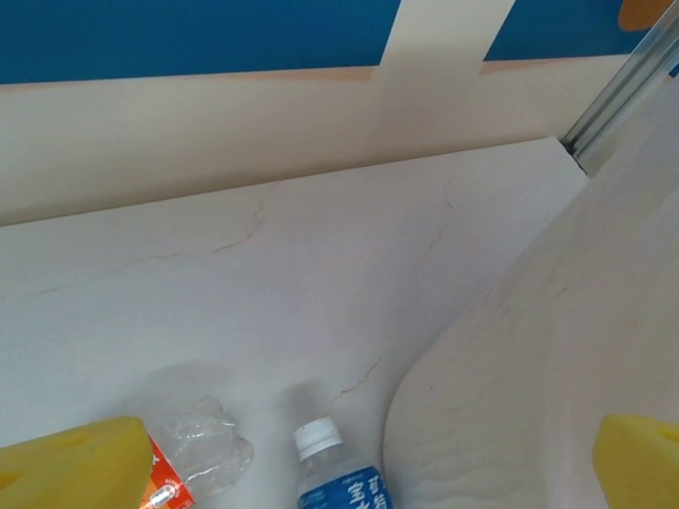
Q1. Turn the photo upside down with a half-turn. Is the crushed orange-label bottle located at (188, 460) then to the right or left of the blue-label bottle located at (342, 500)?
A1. Right.

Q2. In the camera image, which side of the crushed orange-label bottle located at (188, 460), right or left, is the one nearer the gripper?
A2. Right.

